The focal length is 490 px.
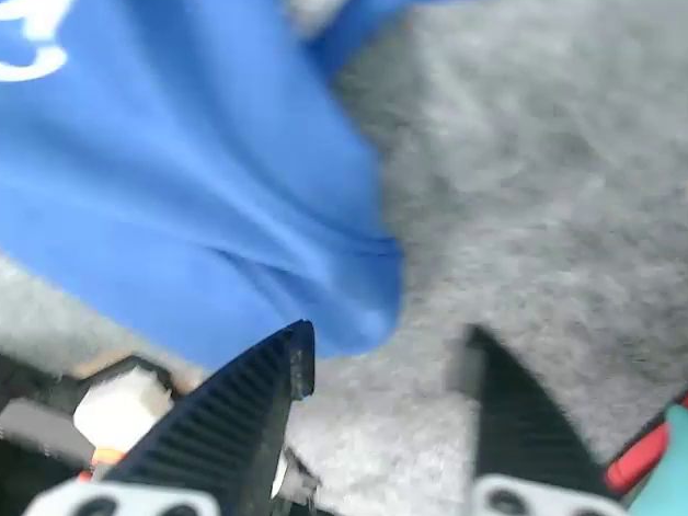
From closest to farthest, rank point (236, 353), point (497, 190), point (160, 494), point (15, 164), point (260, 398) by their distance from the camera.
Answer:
point (160, 494), point (260, 398), point (497, 190), point (15, 164), point (236, 353)

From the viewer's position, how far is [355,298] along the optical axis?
152 mm

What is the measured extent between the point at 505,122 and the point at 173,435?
9.5 cm

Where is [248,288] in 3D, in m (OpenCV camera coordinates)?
(-0.033, 0.011, 0.171)

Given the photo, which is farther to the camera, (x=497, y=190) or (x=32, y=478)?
(x=32, y=478)

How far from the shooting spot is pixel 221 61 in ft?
0.378

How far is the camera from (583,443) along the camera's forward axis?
87mm

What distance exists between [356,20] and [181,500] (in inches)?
3.78

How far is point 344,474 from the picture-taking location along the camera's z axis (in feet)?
0.857

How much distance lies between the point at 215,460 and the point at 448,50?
0.093 metres

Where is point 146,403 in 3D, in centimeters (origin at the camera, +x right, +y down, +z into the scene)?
(-9.0, 6.6, 22.7)

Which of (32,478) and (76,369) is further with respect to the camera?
(32,478)

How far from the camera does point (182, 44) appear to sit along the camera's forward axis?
0.378ft

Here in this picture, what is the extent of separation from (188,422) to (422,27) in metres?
0.092

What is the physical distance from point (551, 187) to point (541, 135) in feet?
0.049

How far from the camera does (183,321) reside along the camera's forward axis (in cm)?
19.5

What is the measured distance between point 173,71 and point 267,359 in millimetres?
72

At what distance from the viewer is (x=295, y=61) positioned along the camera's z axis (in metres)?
0.111

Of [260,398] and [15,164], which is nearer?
[260,398]

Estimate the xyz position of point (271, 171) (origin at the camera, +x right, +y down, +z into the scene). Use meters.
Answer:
(-0.019, -0.023, 0.131)

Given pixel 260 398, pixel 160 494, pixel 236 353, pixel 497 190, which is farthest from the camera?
pixel 236 353

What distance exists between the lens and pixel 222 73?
0.117m

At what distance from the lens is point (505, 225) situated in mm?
133
